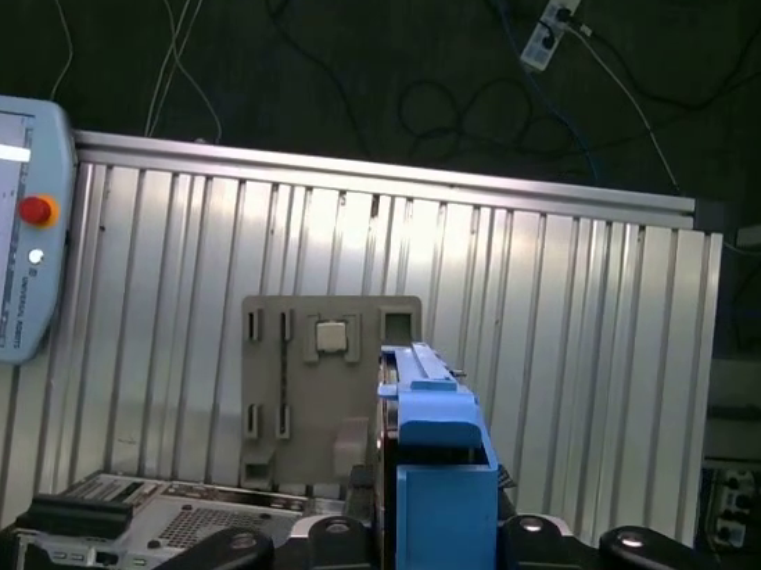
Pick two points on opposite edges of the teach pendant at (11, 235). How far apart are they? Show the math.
Physical size ~ 29.6 cm
Endpoints: (11, 97), (11, 362)
Size in the image = 362 - 97 = 265 px
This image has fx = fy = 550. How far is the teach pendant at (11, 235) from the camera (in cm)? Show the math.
Depth = focal length * physical size / size in the image = 550 * 29.6 / 265 = 61.4 cm
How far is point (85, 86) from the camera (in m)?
1.510
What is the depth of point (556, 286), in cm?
65.0
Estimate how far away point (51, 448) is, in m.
0.639
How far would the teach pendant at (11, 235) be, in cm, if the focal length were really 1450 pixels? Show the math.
Depth = focal length * physical size / size in the image = 1450 * 29.6 / 265 = 162.0 cm
